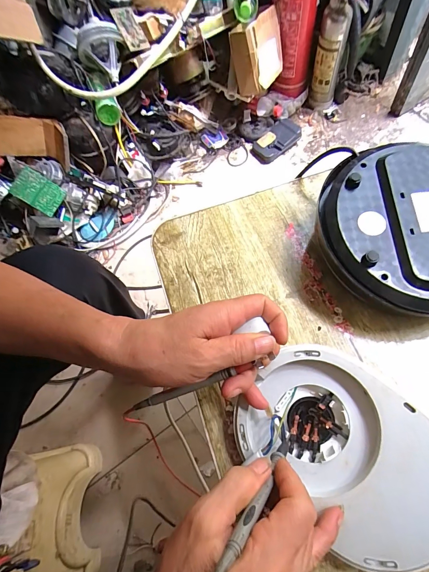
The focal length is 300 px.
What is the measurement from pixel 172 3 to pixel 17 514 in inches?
52.81

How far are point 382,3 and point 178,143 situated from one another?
83.5 centimetres

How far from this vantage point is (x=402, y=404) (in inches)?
9.38

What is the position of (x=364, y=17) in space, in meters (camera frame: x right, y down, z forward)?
(0.476, -0.821, 0.968)

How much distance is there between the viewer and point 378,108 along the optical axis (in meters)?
1.17

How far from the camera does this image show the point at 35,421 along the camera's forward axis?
808mm

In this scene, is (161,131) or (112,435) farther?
(161,131)

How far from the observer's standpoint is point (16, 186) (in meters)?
0.94

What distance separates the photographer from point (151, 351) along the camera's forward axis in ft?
0.73

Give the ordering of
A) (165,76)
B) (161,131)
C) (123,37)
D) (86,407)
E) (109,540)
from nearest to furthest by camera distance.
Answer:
(109,540), (86,407), (123,37), (165,76), (161,131)

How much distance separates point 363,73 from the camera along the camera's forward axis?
3.919ft

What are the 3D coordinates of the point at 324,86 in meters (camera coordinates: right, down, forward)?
(0.413, -0.715, 1.126)

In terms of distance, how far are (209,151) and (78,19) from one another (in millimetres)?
488

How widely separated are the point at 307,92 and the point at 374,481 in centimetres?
133.0

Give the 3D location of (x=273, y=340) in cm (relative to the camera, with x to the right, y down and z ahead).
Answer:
(5.1, 4.8, 24.4)

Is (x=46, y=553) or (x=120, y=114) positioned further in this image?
(x=120, y=114)

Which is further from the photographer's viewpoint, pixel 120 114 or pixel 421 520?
pixel 120 114

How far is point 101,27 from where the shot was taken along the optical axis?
877 mm

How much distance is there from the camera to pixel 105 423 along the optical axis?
0.78m

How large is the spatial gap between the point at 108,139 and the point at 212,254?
816mm

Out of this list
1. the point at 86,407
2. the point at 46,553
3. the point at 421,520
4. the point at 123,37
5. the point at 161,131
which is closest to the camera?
the point at 421,520

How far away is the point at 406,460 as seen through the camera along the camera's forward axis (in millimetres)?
224

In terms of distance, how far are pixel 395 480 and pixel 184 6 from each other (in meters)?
1.25
